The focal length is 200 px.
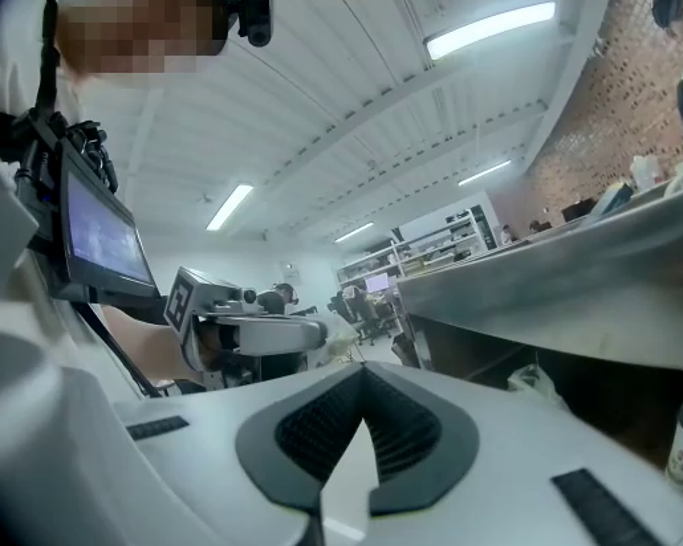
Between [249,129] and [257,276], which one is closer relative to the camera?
[249,129]

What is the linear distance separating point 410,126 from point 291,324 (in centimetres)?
273.9

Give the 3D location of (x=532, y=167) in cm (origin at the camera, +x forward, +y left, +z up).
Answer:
(239.9, -346.5, 192.9)

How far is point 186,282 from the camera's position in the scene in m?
0.184

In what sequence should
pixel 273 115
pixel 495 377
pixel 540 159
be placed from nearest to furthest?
pixel 495 377, pixel 273 115, pixel 540 159

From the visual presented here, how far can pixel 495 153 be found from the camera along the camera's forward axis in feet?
8.558

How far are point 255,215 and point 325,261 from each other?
1.862 metres

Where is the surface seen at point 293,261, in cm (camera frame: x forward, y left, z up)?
(419.5, 100.5, 23.1)

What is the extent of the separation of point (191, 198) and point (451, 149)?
3.731 metres

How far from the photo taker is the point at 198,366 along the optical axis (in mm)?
169

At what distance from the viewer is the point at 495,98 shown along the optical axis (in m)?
1.478

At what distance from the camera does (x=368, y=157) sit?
251.3cm

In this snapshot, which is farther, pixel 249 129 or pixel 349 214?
pixel 349 214

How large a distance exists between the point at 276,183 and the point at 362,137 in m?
1.275

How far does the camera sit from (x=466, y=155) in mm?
2652

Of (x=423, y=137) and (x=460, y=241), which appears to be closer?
(x=423, y=137)

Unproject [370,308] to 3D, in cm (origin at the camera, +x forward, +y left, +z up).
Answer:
(364.7, -53.1, -65.5)

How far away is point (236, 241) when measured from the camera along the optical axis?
3548 mm

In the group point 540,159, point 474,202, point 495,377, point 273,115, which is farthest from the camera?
point 474,202

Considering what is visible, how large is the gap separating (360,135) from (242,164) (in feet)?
4.716

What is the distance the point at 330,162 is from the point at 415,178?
166.4cm

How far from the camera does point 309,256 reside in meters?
4.432

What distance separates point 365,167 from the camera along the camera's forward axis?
2.764 meters
